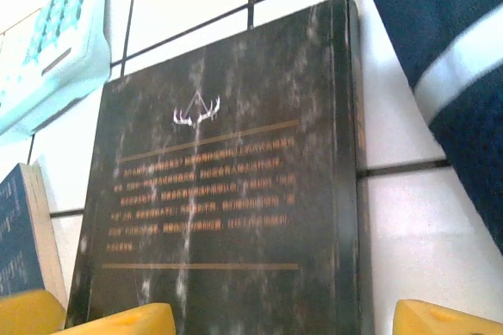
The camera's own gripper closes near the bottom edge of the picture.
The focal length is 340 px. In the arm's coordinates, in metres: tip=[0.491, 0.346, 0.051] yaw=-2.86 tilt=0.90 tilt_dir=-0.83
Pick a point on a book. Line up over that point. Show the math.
Book: pixel (220, 214)
Going straight down, the gripper lands at: (310, 317)
Error right in the image ≈ -0.036 m
Error up in the image ≈ 0.038 m
Image right, in the arm's axes = (cos(yaw), sin(yaw)) = (cos(-2.86), sin(-2.86)) = (-0.961, -0.278)
Image up, in the arm's axes = (-sin(yaw), cos(yaw)) = (0.278, -0.961)
Move = error right × image right + error up × image up = -0.036 × (-0.961, -0.278) + 0.038 × (0.278, -0.961) = (0.045, -0.027) m
Target = tip + move = (0.491, 0.346) + (0.045, -0.027) = (0.536, 0.319) m
Distance to move = √(0.045² + (-0.027)²) = 0.052 m
Lined up to begin with (within 0.02 m)? 0.052 ≥ 0.02, so no
